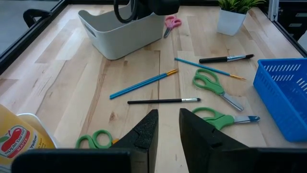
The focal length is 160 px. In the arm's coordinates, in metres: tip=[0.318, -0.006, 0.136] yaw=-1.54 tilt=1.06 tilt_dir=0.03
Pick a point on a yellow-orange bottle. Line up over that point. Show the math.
Yellow-orange bottle: pixel (19, 139)
Where the gripper would land: (162, 169)
Offset right in the picture ~ -0.146 m
Offset up in the picture ~ 0.004 m
Picture right, in the arm's axes = (cos(yaw), sin(yaw)) = (cos(-1.54), sin(-1.54)) = (0.031, -1.000)
Picture up, in the arm's axes = (-sin(yaw), cos(yaw)) = (1.000, 0.031)
Move = offset right * picture right + offset up * picture up = -0.146 * (0.031, -1.000) + 0.004 * (1.000, 0.031) = (-0.001, 0.146) m
Target = tip + move = (0.318, -0.006) + (-0.001, 0.146) = (0.317, 0.140) m
Length of the move = sqrt((-0.001)**2 + 0.146**2) = 0.146 m
Lined up before moving (within 0.02 m)? 0.146 >= 0.02, so no
